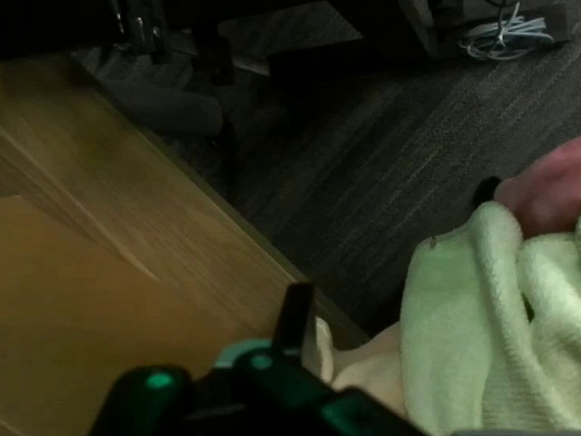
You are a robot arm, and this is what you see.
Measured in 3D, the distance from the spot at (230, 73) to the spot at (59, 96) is 20.4 cm.
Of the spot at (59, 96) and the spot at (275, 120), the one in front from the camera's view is the spot at (59, 96).
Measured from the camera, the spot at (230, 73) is 56.2 cm away.
